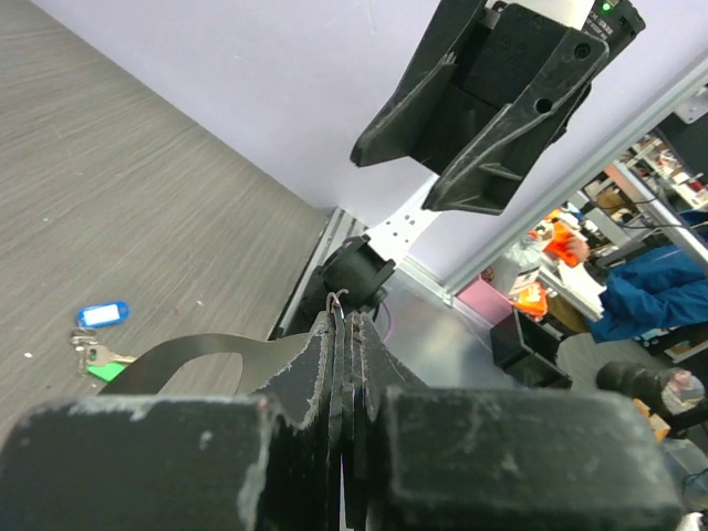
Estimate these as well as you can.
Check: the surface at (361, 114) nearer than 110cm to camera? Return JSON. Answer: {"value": true}
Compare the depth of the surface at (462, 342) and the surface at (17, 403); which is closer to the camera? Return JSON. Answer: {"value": "surface at (17, 403)"}
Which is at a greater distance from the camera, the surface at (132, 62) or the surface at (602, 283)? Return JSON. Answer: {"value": "surface at (602, 283)"}
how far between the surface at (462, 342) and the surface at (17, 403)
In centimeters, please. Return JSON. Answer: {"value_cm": 69.0}
